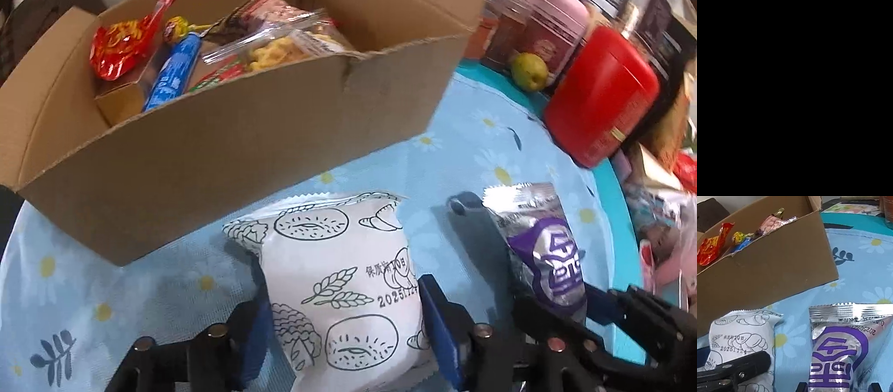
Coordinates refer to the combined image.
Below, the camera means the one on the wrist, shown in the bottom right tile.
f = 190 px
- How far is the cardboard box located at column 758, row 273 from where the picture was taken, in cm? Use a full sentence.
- The cardboard box located at column 758, row 273 lies at roughly 19.2 centimeters from the camera.
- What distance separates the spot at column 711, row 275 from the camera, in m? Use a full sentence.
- The spot at column 711, row 275 is at a depth of 0.183 meters.
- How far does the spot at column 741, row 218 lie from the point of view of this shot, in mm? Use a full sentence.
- The distance between the lens and the spot at column 741, row 218 is 371 millimeters.
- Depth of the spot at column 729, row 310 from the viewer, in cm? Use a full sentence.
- The estimated depth of the spot at column 729, row 310 from the camera is 22.5 centimeters.
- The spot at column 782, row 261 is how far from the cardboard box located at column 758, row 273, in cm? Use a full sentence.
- As the crow flies, the cardboard box located at column 758, row 273 to the spot at column 782, row 261 is 2.7 centimeters.
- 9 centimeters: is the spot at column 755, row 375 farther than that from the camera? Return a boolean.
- true
